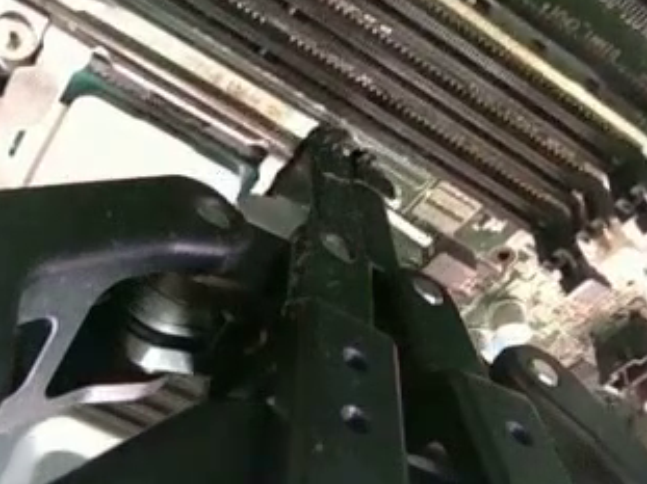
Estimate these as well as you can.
<question>Is it the case that the surface at (446, 414) is closer to the camera than the surface at (80, 150)?</question>
<answer>Yes</answer>
<question>Is it the case that the surface at (331, 455) is closer to the camera than the surface at (633, 160)?</question>
<answer>Yes</answer>
<question>Is it the case that the surface at (541, 466) is closer to the camera than the surface at (415, 30)?</question>
<answer>Yes</answer>
<question>Distance of the surface at (192, 154) from the lens? [centimeters] Number only.</question>
<answer>16.6</answer>
